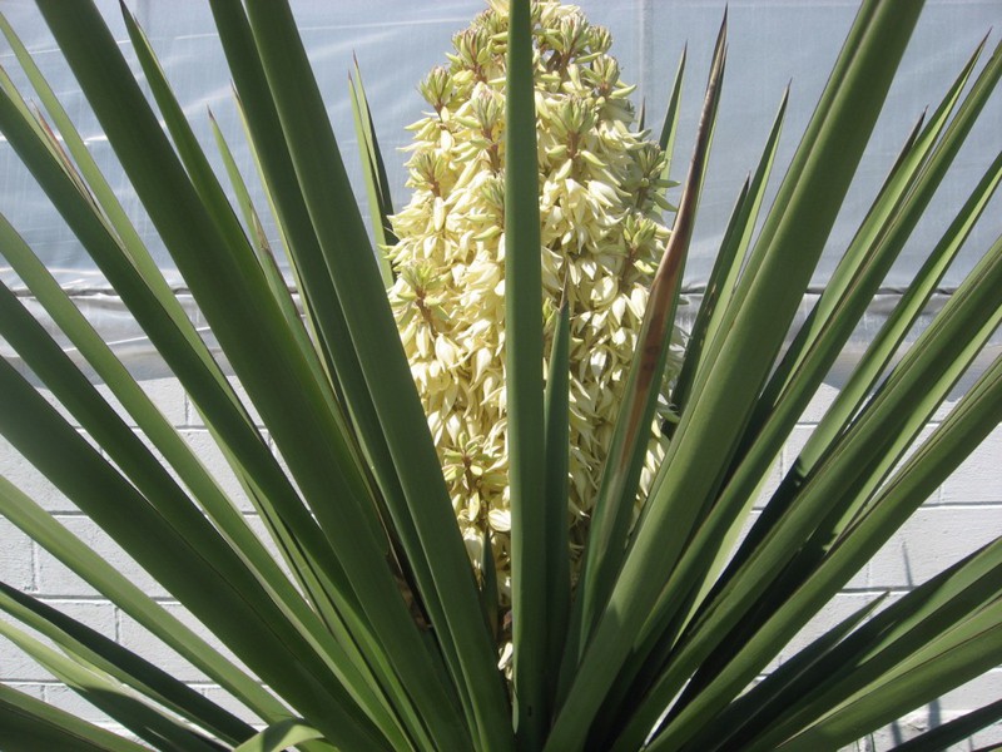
Depth of the green leaf at <644, 382> from the viewer? Give it in meters. Reply in plain English. Answer: Approximately 1.35 metres.
